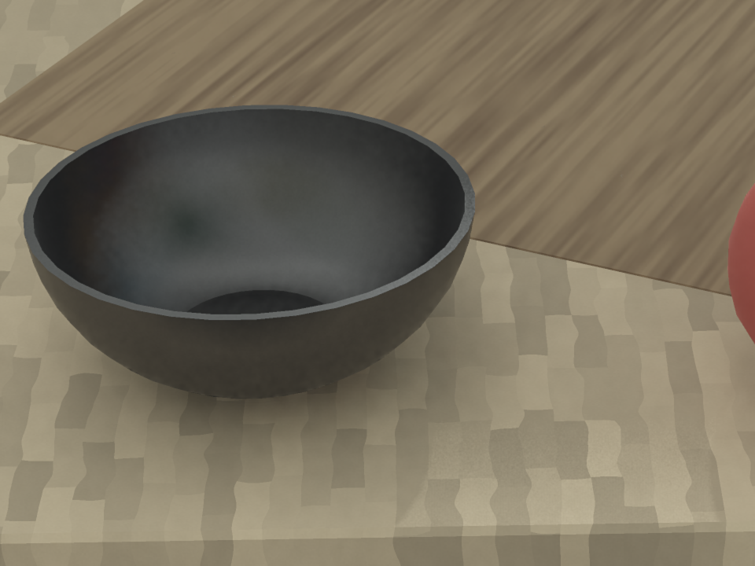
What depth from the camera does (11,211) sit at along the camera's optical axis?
0.89 meters

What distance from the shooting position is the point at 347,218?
84.0 centimetres

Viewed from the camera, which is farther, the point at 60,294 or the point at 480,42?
the point at 480,42

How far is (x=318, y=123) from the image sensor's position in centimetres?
84.2

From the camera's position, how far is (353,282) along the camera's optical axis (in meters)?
0.83

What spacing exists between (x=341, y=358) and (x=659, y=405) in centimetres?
9.8

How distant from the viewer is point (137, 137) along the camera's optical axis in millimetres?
834

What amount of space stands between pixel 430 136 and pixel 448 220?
12.9 cm

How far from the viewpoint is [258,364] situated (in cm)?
74.1

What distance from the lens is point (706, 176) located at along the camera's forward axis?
35.36 inches

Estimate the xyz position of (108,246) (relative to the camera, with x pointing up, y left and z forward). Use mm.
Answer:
(11, 84, 824)

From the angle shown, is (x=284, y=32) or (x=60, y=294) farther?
(x=284, y=32)

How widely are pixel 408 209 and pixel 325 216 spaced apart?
0.03m

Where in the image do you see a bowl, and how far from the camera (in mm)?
(251,244), 844 mm

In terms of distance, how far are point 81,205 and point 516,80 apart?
0.696 ft

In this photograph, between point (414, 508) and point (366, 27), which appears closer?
point (414, 508)

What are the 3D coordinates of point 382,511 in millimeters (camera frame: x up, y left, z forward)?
(-64, -1, 732)

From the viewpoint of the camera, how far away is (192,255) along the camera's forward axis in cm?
83.9
